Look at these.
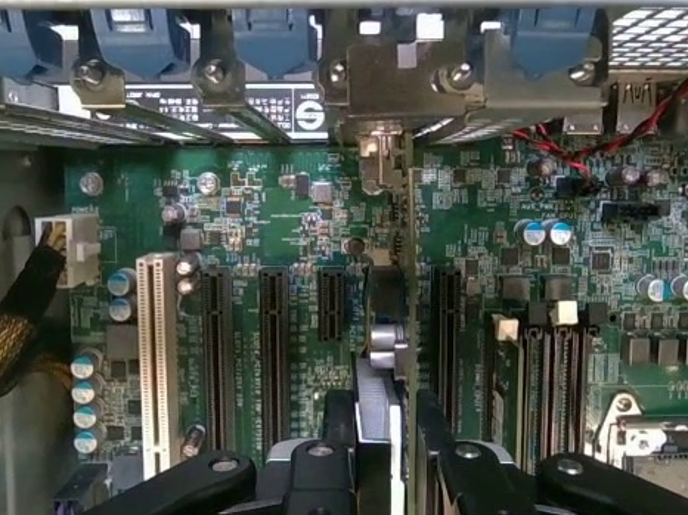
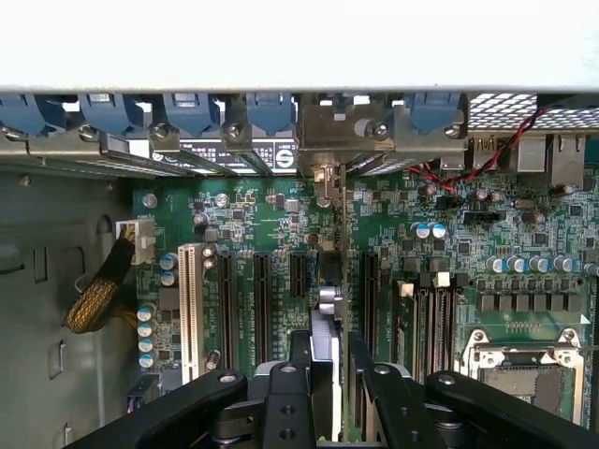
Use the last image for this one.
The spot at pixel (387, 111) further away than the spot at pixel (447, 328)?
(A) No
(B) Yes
A

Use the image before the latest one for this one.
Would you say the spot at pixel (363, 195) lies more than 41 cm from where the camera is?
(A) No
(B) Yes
A

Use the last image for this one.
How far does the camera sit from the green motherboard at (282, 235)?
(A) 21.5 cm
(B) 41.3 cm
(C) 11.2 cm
A

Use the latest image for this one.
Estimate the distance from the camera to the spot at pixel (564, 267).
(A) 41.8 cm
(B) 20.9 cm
B

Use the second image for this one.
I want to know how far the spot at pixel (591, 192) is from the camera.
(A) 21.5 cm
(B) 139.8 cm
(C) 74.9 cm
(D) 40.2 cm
A

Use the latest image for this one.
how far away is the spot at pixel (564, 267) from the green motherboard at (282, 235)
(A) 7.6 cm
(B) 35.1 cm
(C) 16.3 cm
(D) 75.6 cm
C

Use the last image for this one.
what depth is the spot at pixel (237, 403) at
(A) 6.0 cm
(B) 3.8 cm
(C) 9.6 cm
C

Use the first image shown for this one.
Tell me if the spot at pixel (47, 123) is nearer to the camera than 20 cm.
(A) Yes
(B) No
A

